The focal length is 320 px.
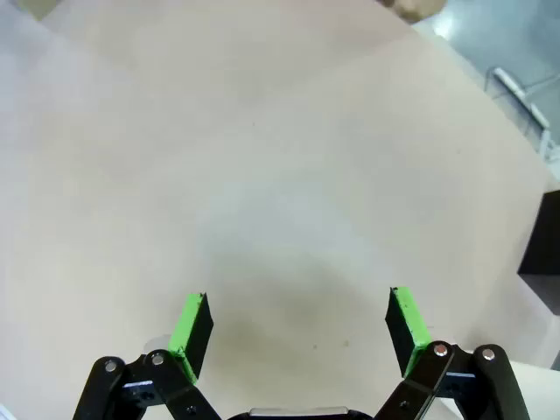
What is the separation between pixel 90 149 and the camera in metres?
0.237

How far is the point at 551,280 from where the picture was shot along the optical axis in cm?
23.2

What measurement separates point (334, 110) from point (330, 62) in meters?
0.051

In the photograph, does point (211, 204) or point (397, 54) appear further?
point (397, 54)

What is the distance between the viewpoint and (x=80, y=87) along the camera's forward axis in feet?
0.787

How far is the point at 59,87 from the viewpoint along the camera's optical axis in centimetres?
23.7

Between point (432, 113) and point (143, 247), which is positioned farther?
point (432, 113)

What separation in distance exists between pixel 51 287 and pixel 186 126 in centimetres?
18.5

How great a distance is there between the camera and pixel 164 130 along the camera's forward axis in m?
0.246

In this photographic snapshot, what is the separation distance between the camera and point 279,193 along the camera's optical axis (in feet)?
0.827

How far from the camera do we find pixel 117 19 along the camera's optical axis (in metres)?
0.250

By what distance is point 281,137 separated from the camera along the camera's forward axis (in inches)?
10.10

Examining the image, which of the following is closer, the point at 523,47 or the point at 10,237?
the point at 10,237

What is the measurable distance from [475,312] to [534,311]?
0.104 meters

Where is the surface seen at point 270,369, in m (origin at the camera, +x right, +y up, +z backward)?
(-0.008, -0.124, -0.238)

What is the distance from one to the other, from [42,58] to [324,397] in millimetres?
433

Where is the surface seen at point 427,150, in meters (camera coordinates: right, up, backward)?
(0.137, 0.061, -0.272)
